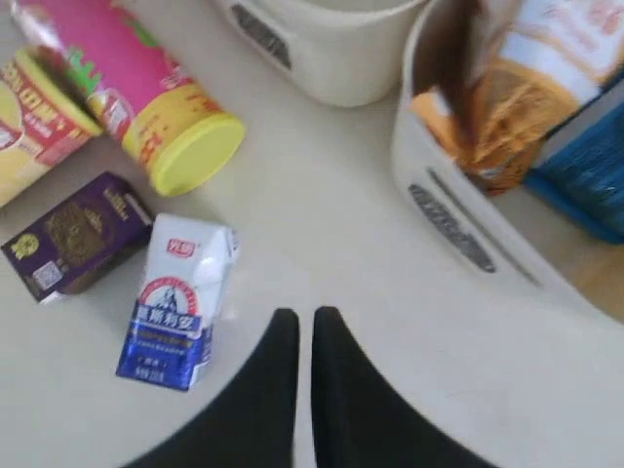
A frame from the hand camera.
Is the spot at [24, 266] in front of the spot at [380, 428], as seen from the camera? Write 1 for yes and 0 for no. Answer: 0
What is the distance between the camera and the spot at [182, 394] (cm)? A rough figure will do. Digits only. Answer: 32
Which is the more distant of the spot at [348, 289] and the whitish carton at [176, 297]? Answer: spot at [348, 289]
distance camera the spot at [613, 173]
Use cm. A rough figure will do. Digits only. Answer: 28
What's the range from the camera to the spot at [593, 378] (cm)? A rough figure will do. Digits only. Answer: 31
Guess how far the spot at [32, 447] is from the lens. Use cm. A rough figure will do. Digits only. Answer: 32
